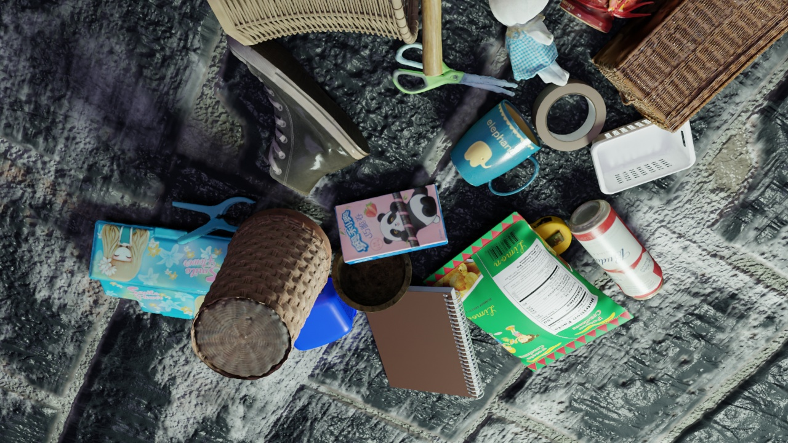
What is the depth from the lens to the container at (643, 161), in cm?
78.4
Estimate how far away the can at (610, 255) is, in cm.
84.5
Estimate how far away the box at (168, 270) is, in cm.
88.6
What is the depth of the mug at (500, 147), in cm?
76.9
